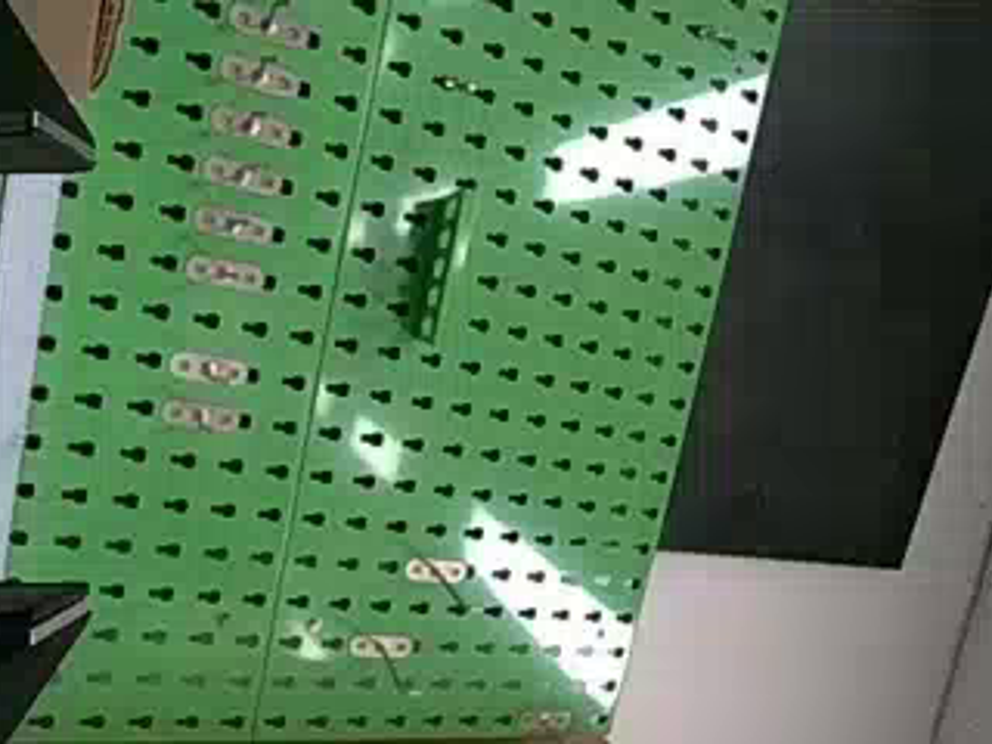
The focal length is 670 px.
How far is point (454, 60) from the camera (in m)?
0.709
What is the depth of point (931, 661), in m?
1.214
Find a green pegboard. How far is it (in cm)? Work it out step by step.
Location: (466, 339)
Edges: (38, 370), (695, 370)
Apparent size = 695 - 38 = 657 px
Real size ≈ 75.0 cm
Distance from the camera = focal length × real size / apparent size = 670 × 75.0 / 657 = 76.5 cm
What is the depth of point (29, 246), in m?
0.567
